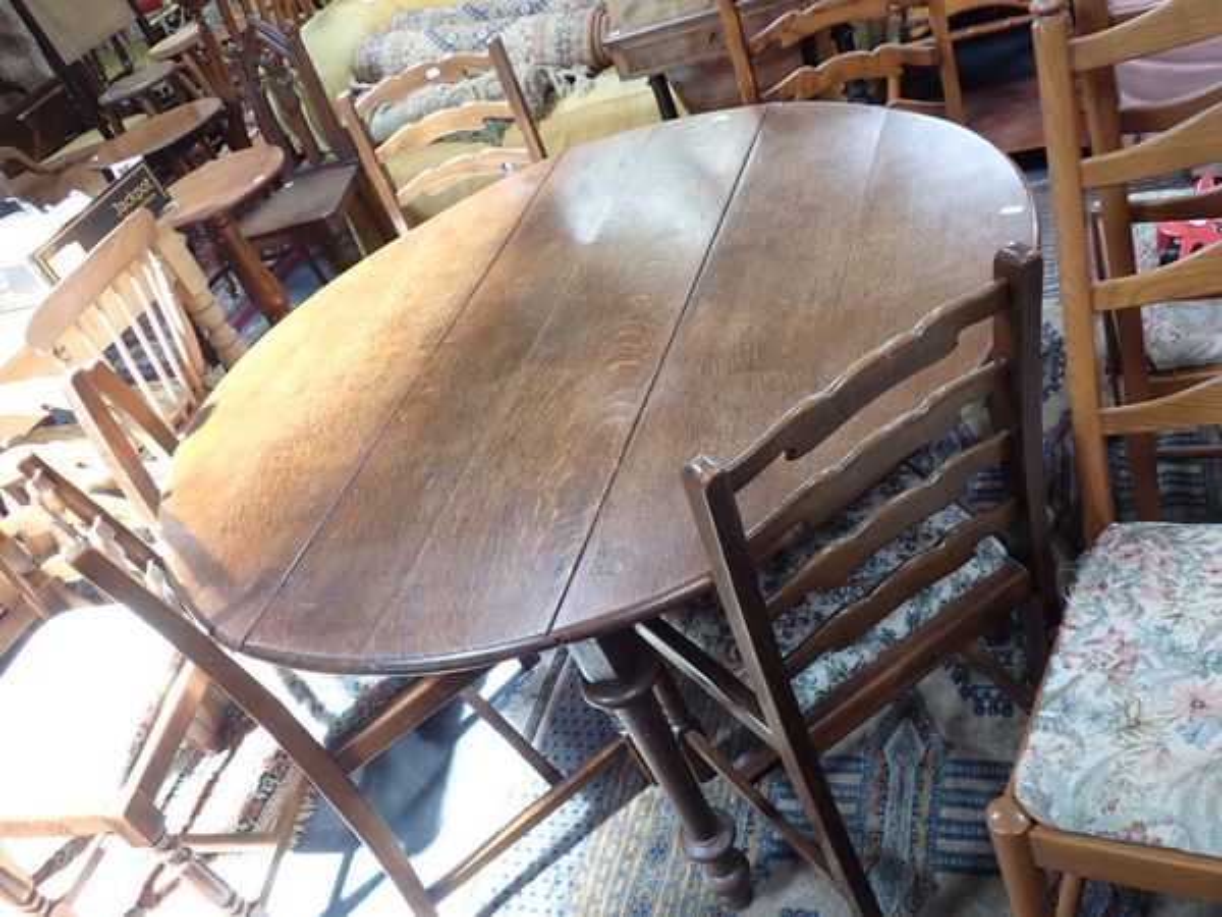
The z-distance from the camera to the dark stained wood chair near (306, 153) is 202 inches.
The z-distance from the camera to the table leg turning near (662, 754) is 89 inches.
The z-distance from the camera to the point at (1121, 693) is 74 inches.
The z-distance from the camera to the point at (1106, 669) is 75 inches.
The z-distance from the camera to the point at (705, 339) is 89 inches.
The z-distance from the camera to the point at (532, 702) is 118 inches.
